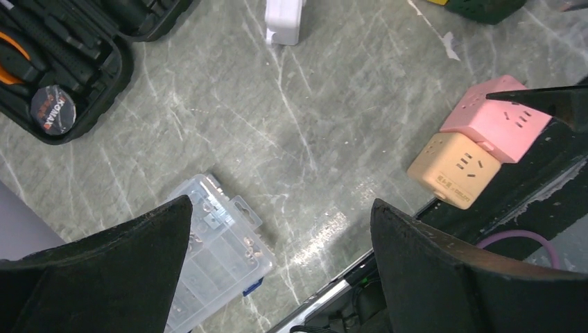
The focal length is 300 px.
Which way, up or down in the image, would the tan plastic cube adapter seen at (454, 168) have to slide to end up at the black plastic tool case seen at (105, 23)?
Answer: up
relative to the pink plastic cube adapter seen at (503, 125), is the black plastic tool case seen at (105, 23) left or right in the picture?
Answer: left
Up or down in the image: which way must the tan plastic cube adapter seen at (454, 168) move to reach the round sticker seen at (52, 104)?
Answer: up
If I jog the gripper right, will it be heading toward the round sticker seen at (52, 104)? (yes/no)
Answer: no
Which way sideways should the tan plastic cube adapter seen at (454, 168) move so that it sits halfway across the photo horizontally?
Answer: left
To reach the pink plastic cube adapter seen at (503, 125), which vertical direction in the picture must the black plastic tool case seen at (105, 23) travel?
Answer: down
